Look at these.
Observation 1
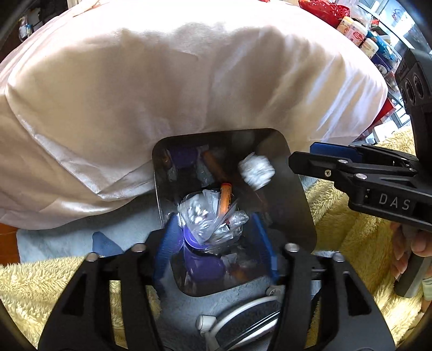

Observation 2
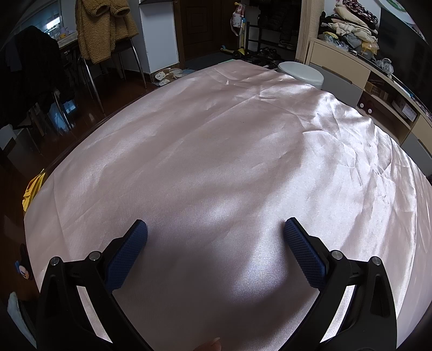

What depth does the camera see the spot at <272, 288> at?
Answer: 8.7 cm
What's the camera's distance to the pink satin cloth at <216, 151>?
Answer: 15.5 cm
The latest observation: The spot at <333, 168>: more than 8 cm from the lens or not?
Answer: Yep
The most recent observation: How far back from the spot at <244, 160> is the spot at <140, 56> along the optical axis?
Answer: 87.4 cm
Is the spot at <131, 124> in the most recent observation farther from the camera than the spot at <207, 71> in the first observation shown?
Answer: Yep
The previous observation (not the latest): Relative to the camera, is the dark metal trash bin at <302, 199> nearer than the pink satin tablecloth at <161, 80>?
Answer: Nope
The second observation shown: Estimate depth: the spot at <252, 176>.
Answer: 13.8 cm
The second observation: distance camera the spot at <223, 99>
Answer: 21.0 cm
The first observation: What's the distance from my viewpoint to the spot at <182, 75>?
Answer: 10.3 cm
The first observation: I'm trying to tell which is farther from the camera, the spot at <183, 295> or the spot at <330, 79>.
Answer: The spot at <183, 295>
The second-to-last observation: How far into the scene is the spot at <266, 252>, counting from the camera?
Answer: 8.1 cm
